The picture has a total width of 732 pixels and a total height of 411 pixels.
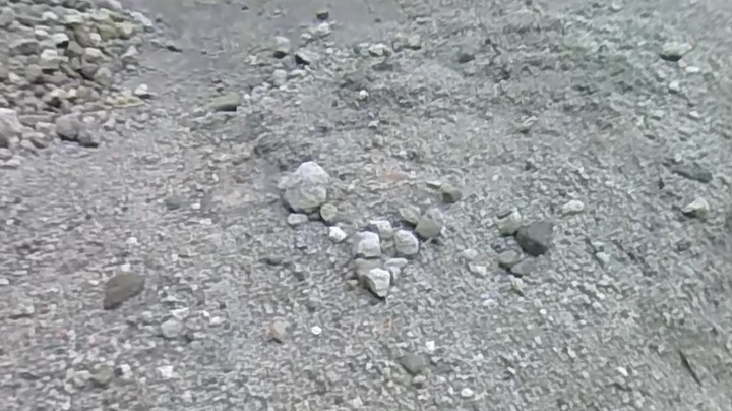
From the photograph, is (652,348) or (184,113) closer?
(652,348)

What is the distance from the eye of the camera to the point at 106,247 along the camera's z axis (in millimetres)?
1714

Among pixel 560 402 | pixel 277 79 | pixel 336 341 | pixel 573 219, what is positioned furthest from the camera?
pixel 277 79

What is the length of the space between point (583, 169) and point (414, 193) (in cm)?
45.2

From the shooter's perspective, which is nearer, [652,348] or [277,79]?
[652,348]

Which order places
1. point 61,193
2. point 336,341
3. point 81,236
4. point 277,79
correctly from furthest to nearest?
1. point 277,79
2. point 61,193
3. point 81,236
4. point 336,341

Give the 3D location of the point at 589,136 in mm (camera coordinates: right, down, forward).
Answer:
(643, -198, 1797)

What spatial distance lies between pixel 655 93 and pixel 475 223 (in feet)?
2.742

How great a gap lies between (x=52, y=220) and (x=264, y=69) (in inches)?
50.24

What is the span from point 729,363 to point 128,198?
1.689 meters

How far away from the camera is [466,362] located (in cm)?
131.3

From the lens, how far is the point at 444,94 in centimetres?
226.8

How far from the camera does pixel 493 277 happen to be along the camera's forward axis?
147.6cm

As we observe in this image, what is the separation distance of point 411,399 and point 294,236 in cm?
59.3

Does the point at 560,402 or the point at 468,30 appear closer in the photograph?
the point at 560,402

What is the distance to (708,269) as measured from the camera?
1507mm

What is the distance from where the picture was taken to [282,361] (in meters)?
1.380

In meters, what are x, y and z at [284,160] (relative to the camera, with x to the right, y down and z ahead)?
(-0.273, -0.151, 2.083)

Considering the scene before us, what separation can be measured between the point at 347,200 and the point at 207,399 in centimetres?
67.5

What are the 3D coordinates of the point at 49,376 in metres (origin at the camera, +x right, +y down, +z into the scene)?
(-0.698, 0.377, 1.374)

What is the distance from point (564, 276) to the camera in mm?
1454

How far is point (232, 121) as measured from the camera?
2.285 metres

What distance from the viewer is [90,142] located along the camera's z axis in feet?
7.352
